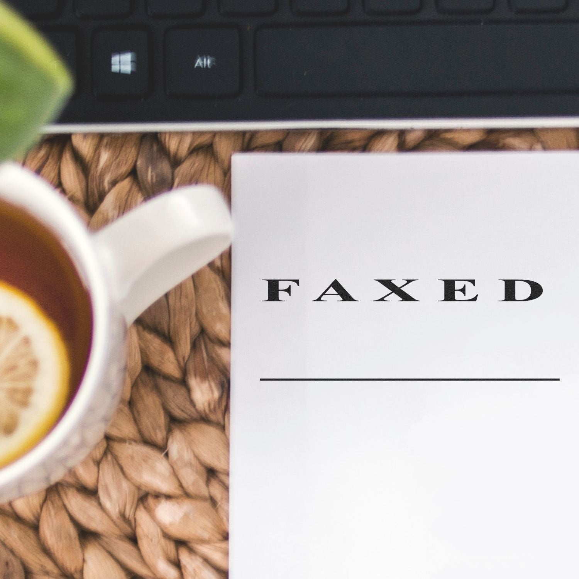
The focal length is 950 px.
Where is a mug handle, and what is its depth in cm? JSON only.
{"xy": [163, 245], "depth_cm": 18.2}
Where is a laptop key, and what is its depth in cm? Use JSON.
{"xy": [202, 62], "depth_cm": 22.2}
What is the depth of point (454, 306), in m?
0.235
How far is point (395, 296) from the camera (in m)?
0.235
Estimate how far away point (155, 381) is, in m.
0.239
